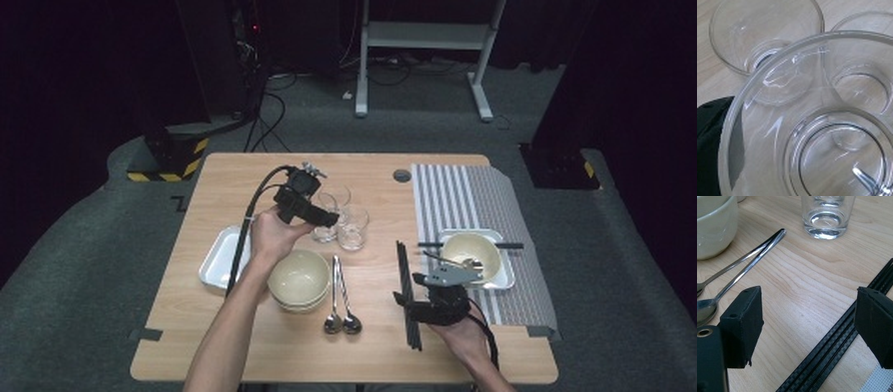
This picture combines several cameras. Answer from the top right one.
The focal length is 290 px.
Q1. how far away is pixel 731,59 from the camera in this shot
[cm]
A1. 18.6 centimeters

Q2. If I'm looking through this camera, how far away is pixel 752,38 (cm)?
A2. 22.1 centimeters

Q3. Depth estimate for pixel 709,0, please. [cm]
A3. 29.5 centimeters

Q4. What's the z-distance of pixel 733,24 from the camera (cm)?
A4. 20.3 centimeters

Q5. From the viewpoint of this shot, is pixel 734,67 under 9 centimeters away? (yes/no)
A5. No

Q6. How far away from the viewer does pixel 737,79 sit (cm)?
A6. 26.6 centimeters

